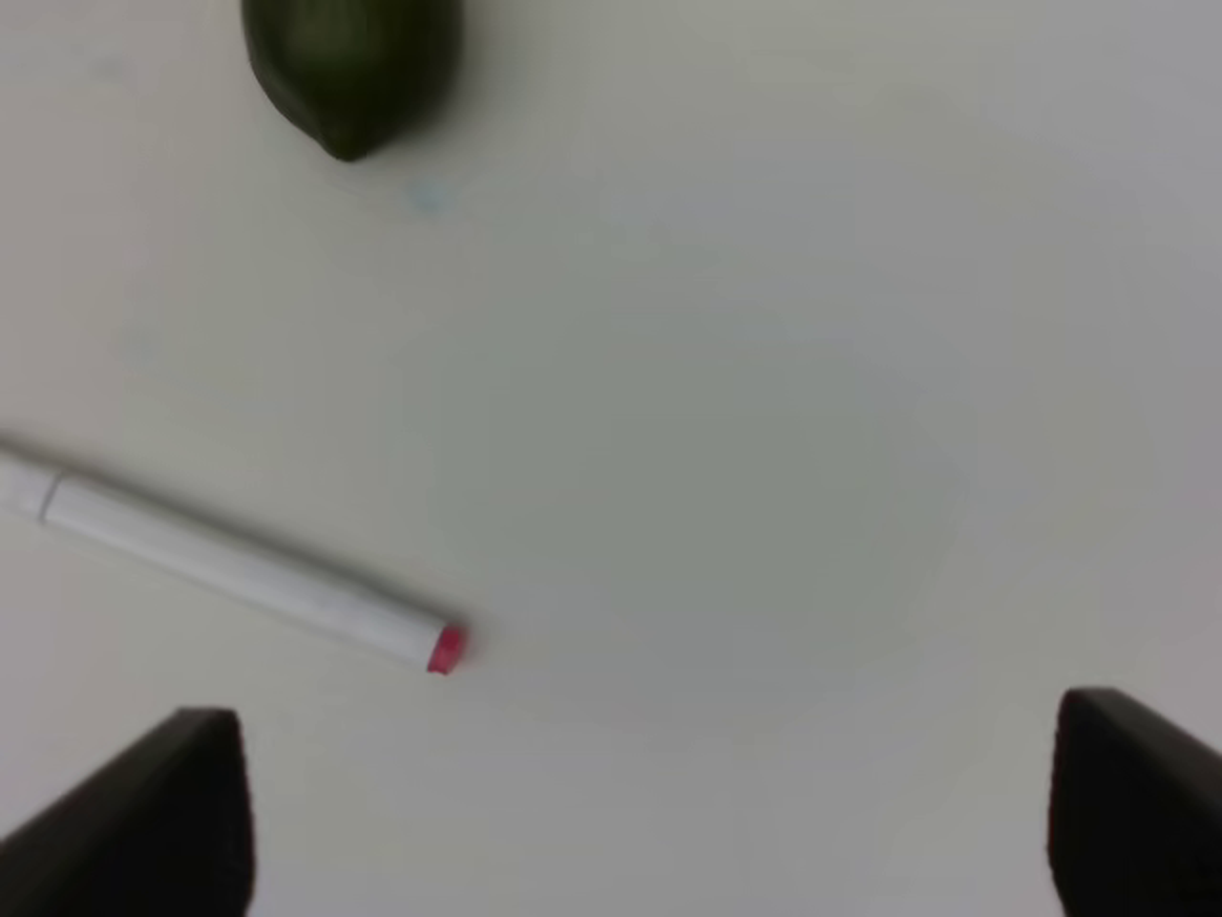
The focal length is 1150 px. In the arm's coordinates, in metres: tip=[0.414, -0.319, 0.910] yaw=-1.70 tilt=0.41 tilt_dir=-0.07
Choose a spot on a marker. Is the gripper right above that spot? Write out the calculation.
Marker: pixel (230, 562)
Going straight down, the gripper lands at: (641, 591)
Gap right in the picture ≈ -0.107 m
Gap up in the picture ≈ 0.008 m
Picture right, in the arm's axes = (cos(yaw), sin(yaw)) = (cos(-1.70), sin(-1.70)) = (-0.129, -0.992)
Picture up, in the arm's axes = (-sin(yaw), cos(yaw)) = (0.992, -0.129)
Move = gap right × picture right + gap up × picture up = -0.107 × (-0.129, -0.992) + 0.008 × (0.992, -0.129) = (0.022, 0.105) m
Goal = tip + move = (0.414, -0.319) + (0.022, 0.105) = (0.436, -0.214) m
Length of the move = √(0.022² + 0.105²) = 0.107 m
Lined up (within 0.02 m)? 0.107 ≥ 0.02, so no
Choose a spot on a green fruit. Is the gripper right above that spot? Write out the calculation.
Green fruit: pixel (354, 58)
Going straight down, the gripper lands at: (641, 591)
Gap right in the picture ≈ -0.066 m
Gap up in the picture ≈ 0.128 m
Picture right, in the arm's axes = (cos(yaw), sin(yaw)) = (cos(-1.70), sin(-1.70)) = (-0.129, -0.992)
Picture up, in the arm's axes = (-sin(yaw), cos(yaw)) = (0.992, -0.129)
Move = gap right × picture right + gap up × picture up = -0.066 × (-0.129, -0.992) + 0.128 × (0.992, -0.129) = (0.135, 0.049) m
Goal = tip + move = (0.414, -0.319) + (0.135, 0.049) = (0.549, -0.270) m
Length of the move = √(0.135² + 0.049²) = 0.144 m
Lined up (within 0.02 m)? 0.144 ≥ 0.02, so no
